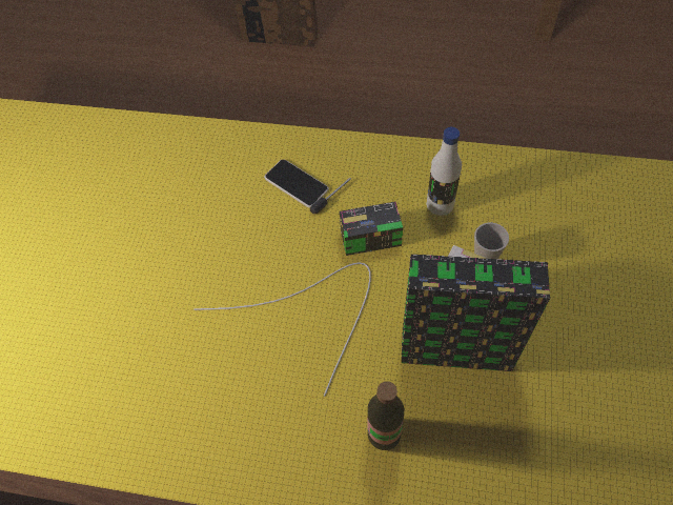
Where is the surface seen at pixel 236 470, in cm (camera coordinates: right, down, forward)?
(-17.8, 38.6, 116.0)

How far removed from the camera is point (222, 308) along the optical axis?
132.2cm

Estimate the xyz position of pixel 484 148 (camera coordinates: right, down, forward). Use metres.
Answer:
(0.338, -0.237, 1.506)

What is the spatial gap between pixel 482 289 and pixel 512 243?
0.425 meters

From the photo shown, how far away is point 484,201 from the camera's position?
1.431 m

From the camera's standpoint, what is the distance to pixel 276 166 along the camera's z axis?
4.907 feet

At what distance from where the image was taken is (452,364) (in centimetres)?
122.9

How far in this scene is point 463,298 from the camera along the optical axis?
0.998 m

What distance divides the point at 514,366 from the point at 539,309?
0.777 feet

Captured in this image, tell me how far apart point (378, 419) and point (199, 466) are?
354 millimetres

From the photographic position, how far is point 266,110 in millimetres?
2506

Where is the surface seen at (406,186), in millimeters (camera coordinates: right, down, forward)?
(155, -146, 1461)

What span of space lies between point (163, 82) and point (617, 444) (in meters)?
2.130

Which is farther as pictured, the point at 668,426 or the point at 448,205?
the point at 448,205

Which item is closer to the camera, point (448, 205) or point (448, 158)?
point (448, 158)

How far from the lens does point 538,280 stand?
3.238 feet

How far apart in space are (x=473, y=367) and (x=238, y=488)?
48.0 cm

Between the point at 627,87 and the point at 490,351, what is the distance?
5.732ft

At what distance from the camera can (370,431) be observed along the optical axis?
3.653 feet

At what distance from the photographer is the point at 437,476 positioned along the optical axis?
114.1 centimetres
